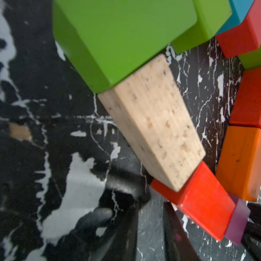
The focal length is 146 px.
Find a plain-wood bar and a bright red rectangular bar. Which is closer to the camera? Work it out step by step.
Plain-wood bar: pixel (154, 122), depth ≈ 6.6 cm
Bright red rectangular bar: pixel (202, 201), depth ≈ 8.9 cm
Comparison: 6.6 < 8.9
Closer: plain-wood bar
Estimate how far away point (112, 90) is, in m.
0.058
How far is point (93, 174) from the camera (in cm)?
8.1
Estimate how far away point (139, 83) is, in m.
0.061
